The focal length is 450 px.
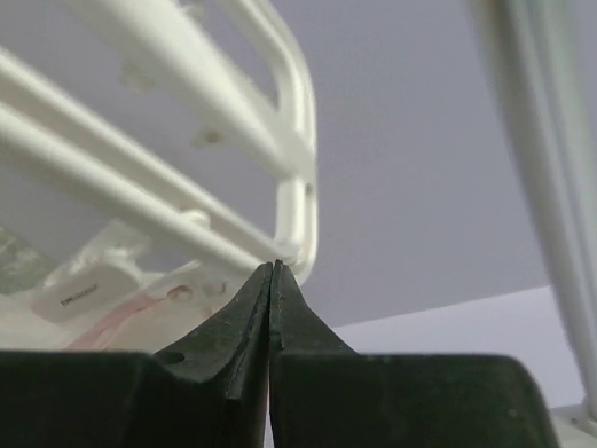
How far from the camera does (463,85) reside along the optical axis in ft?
1.23

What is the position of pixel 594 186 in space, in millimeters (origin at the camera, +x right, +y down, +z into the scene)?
(86, -11, 132)

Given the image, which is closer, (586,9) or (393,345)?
(586,9)

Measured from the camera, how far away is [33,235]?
53.5 centimetres

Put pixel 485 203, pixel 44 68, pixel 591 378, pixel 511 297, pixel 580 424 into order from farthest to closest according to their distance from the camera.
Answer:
pixel 511 297 > pixel 485 203 > pixel 44 68 > pixel 580 424 > pixel 591 378

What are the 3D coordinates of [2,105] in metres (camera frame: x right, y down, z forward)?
(-0.061, -0.024, 0.090)

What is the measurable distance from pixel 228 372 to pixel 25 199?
521 mm

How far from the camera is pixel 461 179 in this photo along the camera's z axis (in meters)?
0.44

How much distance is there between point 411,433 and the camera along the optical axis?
3.0 cm

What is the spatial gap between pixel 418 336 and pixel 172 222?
19.07 inches

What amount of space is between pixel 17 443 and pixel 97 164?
91mm

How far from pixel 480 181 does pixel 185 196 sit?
0.37 m

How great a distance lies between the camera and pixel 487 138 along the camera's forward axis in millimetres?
406

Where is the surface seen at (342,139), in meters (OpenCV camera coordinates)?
(0.040, -0.079, 0.418)

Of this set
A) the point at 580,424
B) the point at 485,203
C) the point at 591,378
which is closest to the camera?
the point at 591,378

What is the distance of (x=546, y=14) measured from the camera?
3.82 inches

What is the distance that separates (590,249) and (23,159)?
0.535 ft

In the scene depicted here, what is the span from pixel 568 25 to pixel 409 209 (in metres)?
0.37

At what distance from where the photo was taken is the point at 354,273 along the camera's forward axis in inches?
21.48

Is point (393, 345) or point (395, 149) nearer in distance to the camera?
point (395, 149)

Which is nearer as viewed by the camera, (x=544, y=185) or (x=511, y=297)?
(x=544, y=185)

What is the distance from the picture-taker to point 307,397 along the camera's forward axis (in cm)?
3.2

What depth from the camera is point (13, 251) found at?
20.60 inches
